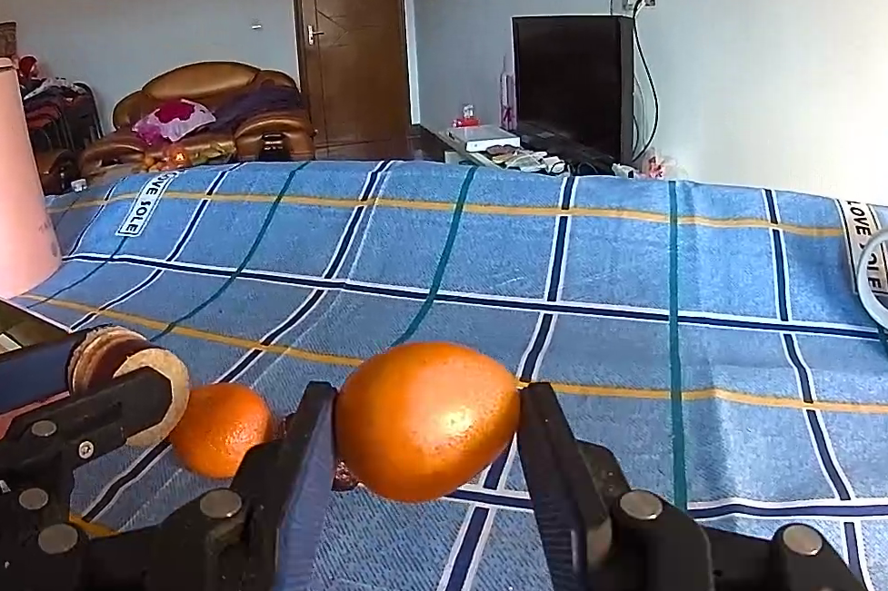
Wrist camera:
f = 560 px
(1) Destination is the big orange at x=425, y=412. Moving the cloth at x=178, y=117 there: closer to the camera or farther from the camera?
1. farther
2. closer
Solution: 2
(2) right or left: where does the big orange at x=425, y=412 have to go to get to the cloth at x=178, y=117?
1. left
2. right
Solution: 1
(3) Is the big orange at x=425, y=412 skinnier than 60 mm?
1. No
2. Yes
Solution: 2
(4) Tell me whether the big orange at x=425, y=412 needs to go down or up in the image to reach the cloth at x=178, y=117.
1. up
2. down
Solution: 1
